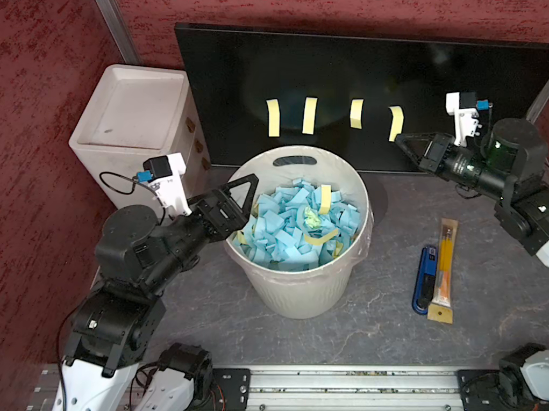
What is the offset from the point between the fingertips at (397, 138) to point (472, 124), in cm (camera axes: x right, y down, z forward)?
11.0, -2.1, -5.5
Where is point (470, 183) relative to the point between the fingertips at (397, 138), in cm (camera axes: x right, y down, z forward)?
9.4, 7.0, -9.2
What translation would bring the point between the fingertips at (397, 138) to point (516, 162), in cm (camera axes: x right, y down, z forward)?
12.8, 3.7, -16.3
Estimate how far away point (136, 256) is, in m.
0.437
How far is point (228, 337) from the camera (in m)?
0.821
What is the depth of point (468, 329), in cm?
83.1
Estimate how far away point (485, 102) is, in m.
0.613
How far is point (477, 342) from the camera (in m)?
0.816
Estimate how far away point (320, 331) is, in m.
0.826
